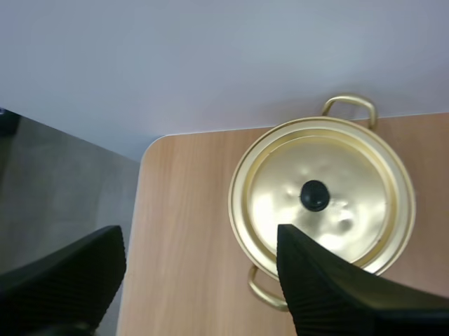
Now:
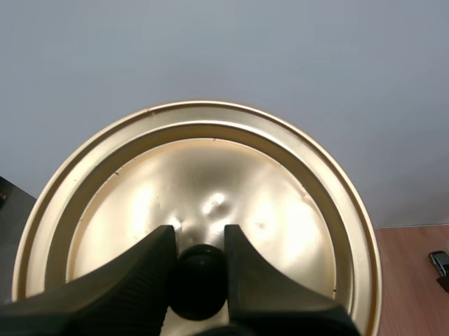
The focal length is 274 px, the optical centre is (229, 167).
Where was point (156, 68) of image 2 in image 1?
out of view
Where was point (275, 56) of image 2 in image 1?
out of view
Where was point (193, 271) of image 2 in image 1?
moved
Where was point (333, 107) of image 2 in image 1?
out of view
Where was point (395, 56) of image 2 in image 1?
out of view
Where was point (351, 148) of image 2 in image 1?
out of view
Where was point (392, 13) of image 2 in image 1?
out of view
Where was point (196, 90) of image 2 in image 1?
out of view
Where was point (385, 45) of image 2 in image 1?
out of view
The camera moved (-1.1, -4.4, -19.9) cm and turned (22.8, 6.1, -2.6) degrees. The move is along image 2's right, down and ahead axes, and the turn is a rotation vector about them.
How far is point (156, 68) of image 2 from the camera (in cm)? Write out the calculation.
Same point in image 1: out of view, so can't triangulate
Depth by eye ≈ 27.1 cm
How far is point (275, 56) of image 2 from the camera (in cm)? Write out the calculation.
Same point in image 1: out of view, so can't triangulate
Depth by eye ≈ 25.7 cm
